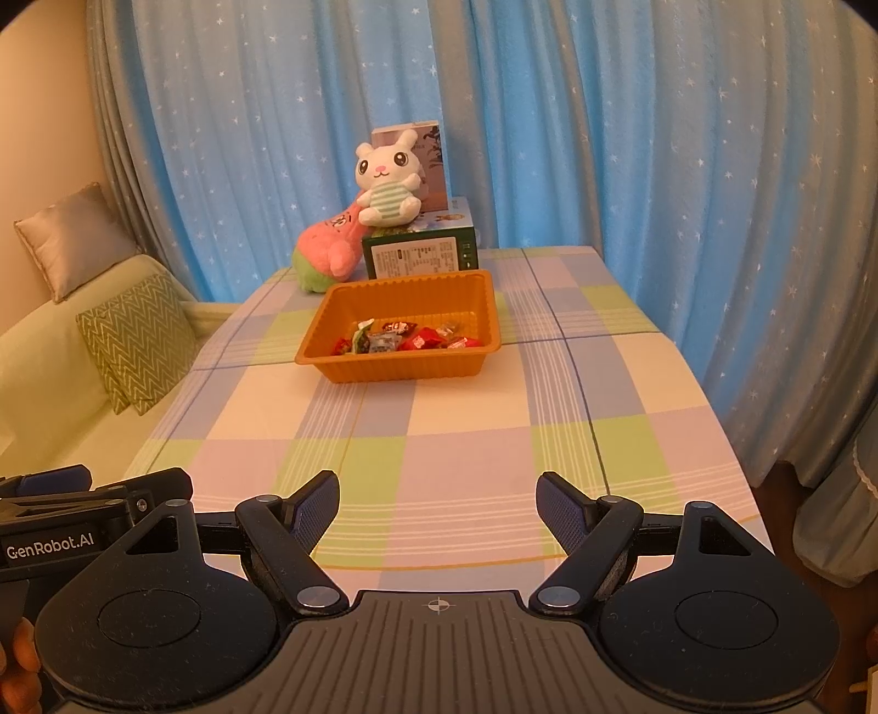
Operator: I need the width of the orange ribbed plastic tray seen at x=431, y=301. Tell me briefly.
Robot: About 27.7 centimetres, judging by the image.
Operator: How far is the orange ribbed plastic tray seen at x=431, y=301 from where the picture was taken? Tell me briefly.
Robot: Somewhere near 67.8 centimetres.
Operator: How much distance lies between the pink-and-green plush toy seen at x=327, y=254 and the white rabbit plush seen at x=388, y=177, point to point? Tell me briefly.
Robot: About 20.0 centimetres apart.
